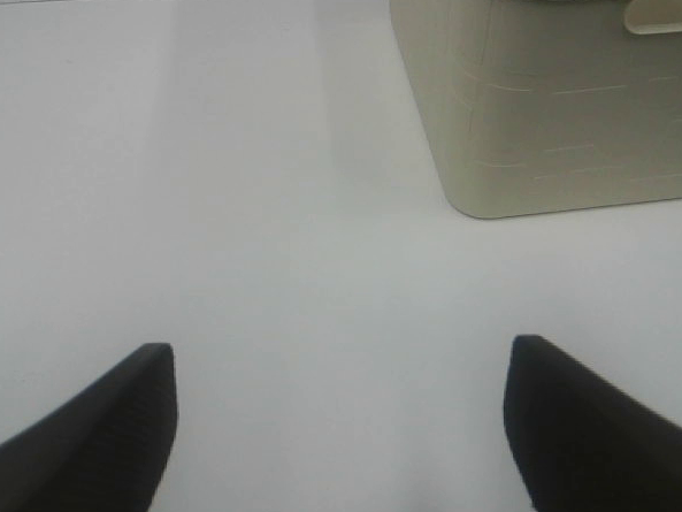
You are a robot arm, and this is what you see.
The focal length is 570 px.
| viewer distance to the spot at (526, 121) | 35.3 cm. |
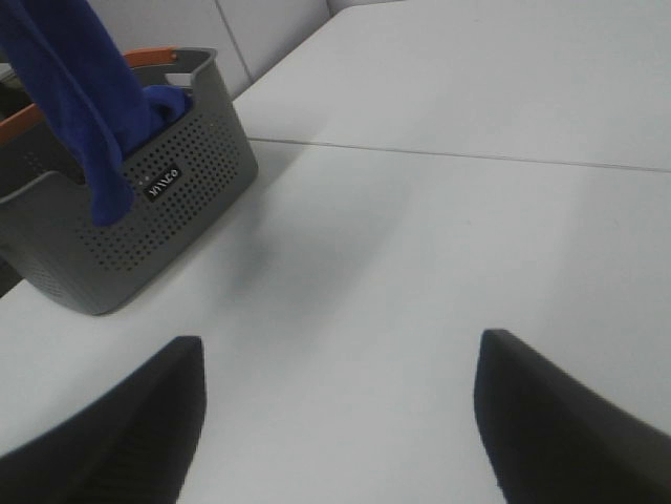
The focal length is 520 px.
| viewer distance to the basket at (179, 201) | 68.5 cm. |
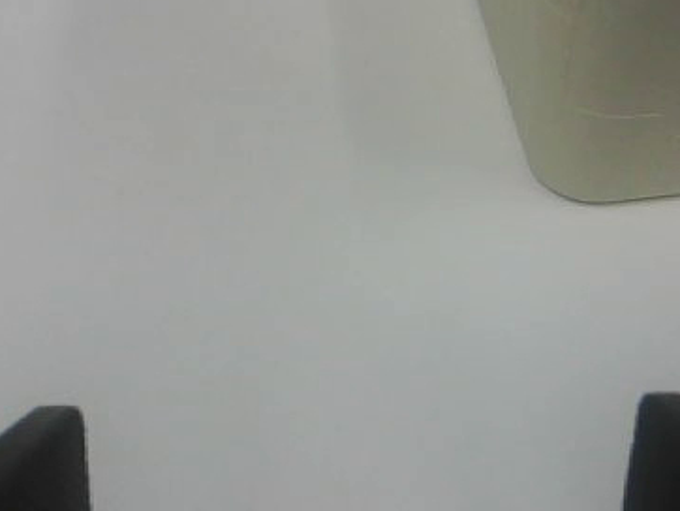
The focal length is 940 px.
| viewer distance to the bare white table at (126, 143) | 47.4 cm. |
